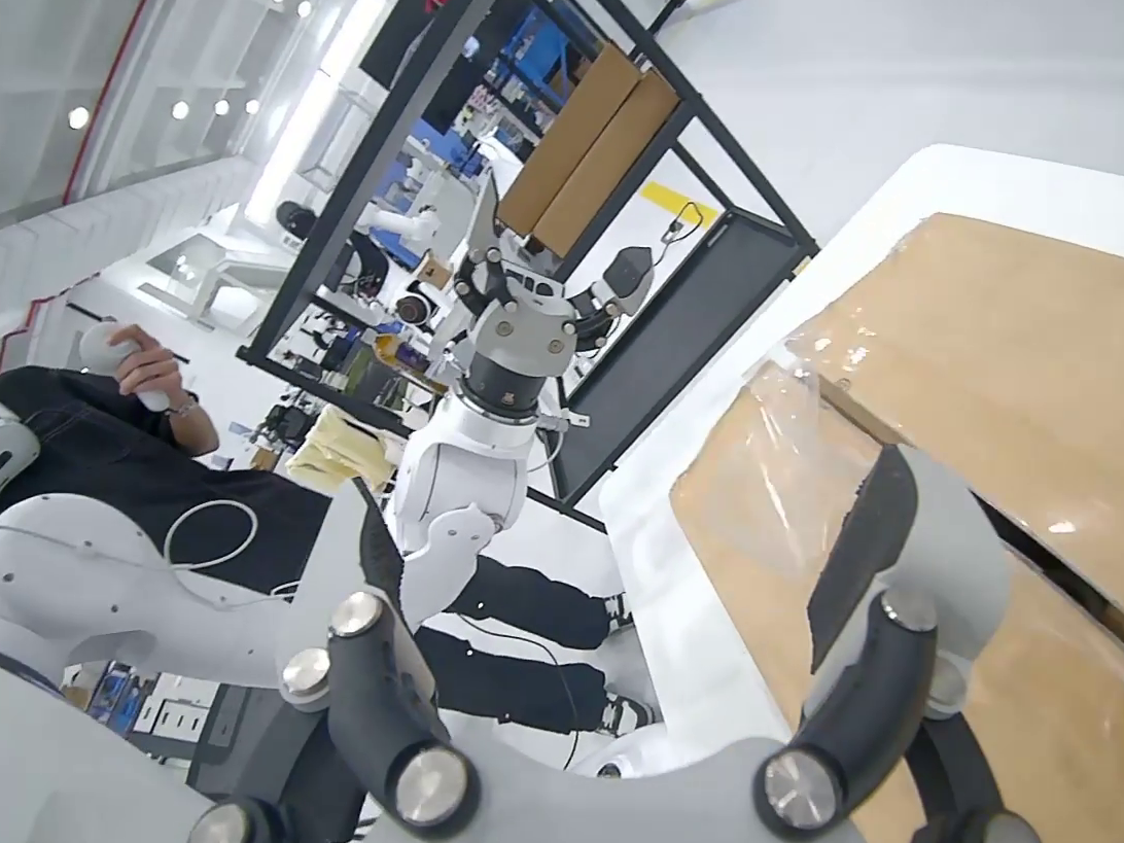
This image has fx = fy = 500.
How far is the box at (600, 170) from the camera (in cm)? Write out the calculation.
Actual size: about 32.3 cm
Opposite edges: (545, 246), (666, 82)
Size in the image = sqrt((666 - 545)^2 + (246 - 82)^2) = 204 px
Depth = focal length * actual size / size in the image = 500 * 32.3 / 204 = 79.2 cm
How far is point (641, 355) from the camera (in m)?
1.182
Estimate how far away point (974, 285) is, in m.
0.246
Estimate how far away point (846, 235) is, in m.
0.584
